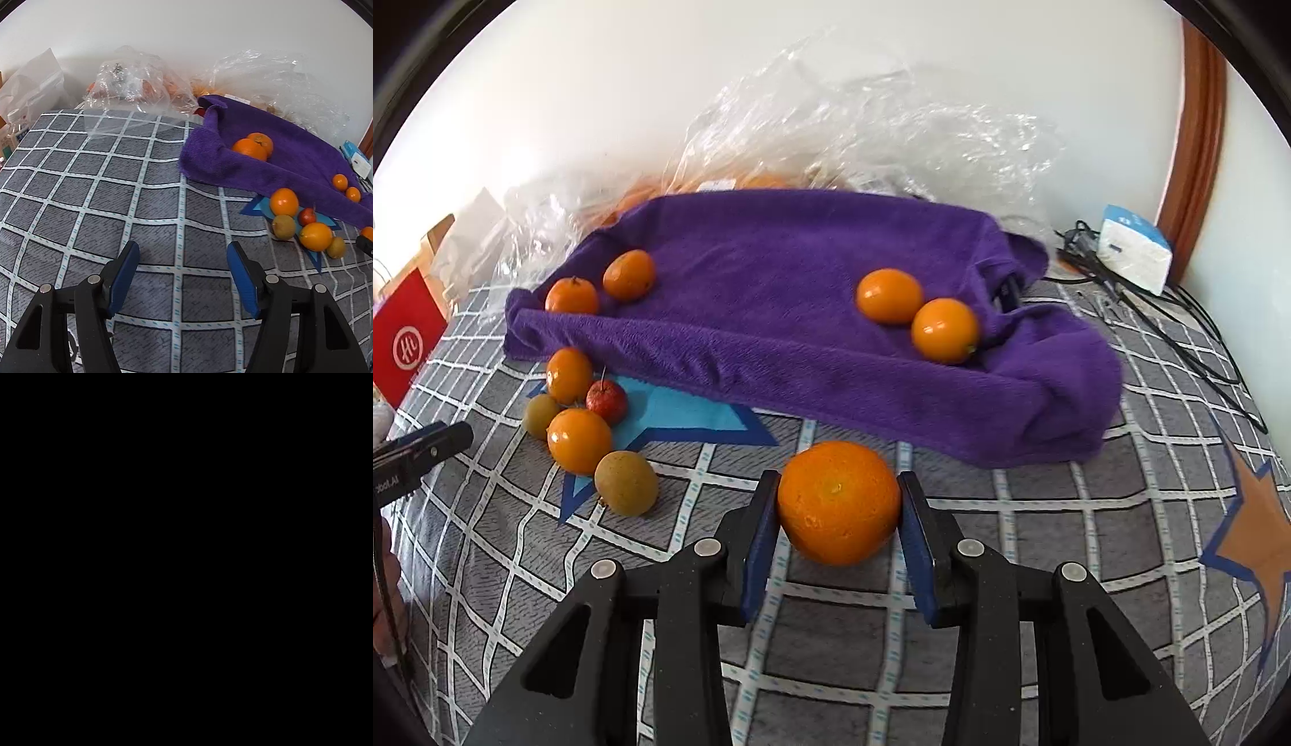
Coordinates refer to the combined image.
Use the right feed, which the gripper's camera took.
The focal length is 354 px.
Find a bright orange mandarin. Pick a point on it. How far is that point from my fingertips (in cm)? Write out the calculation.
Where the fingertips would meet: at (841, 487), depth ≈ 12.9 cm
Bright orange mandarin: at (839, 503), depth ≈ 9.6 cm
Forward = object depth − fingertip depth = 9.6 − 12.9 = -3.3 cm
Right of the fingertips ≈ -0.1 cm
Down from the fingertips ≈ -0.5 cm
Straight-line distance = √(forward² + right² + down²) = √((-3.3)² + (-0.1)² + (-0.5)²) = 3.3 cm
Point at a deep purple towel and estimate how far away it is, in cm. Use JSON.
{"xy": [775, 322], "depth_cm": 20.0}
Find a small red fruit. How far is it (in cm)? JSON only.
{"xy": [607, 400], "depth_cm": 14.7}
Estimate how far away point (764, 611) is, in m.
0.102
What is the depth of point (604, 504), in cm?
12.6
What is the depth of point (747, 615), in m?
0.064
